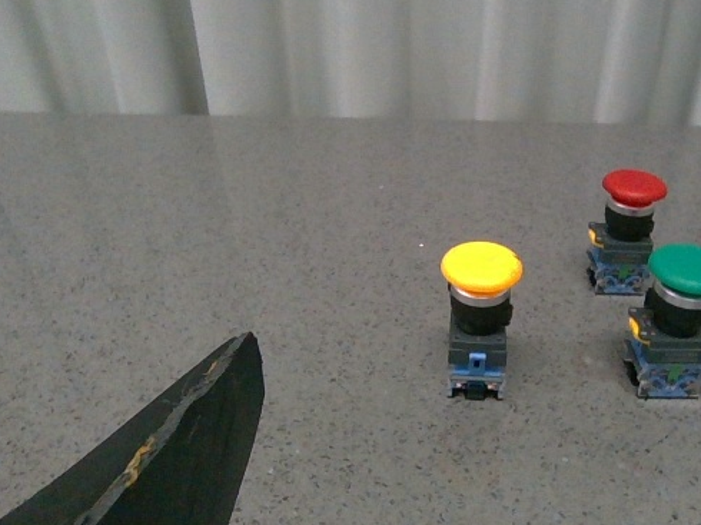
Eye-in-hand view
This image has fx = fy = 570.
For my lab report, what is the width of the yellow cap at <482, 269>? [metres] 0.038m.
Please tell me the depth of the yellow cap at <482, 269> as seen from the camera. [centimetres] 27.0cm.
